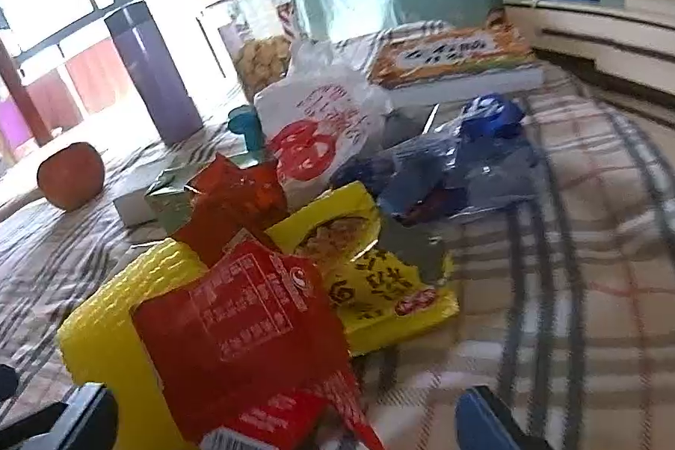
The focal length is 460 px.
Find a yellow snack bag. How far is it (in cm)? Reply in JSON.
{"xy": [384, 300], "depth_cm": 16.9}
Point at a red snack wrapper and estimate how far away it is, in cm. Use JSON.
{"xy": [247, 347], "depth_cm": 12.3}
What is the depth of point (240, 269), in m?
0.134
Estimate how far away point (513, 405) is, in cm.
13.7
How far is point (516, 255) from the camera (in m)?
0.196
